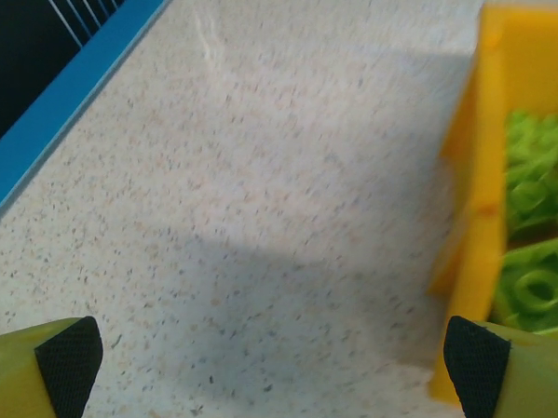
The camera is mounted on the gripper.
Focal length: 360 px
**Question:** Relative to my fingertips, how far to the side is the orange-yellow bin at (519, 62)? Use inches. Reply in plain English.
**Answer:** About 5.0 inches to the right.

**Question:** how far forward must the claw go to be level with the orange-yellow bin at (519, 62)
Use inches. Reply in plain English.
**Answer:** 5.3 inches forward.

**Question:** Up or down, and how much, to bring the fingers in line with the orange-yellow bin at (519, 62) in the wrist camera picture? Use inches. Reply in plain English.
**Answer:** Go 2.1 inches up.

